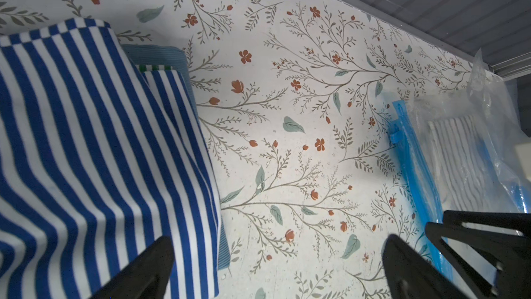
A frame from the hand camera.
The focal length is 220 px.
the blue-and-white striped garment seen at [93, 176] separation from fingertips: 129 millimetres
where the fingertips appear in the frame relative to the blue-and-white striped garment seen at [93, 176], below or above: below
